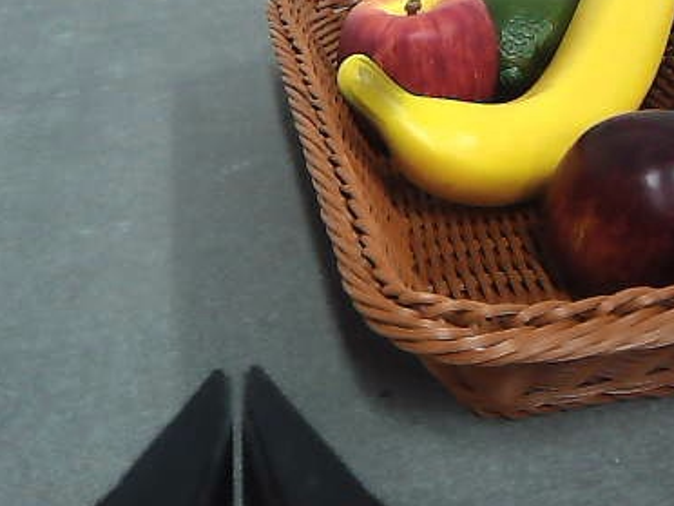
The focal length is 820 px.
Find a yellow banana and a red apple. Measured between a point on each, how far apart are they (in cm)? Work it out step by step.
Yellow banana: pixel (471, 153), depth: about 30.0 cm
Red apple: pixel (424, 26), depth: about 33.6 cm
Difference in the image plane: about 5.4 cm
Depth difference = 33.6 - 30.0 = 3.6 cm
Distance = sqrt(difference in the image plane^2 + depth difference^2) = sqrt(5.4^2 + 3.6^2) = 6.5 cm
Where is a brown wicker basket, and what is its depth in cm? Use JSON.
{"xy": [448, 280], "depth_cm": 30.0}
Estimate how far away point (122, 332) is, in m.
0.312
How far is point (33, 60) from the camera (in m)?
0.551
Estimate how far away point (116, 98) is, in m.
0.486
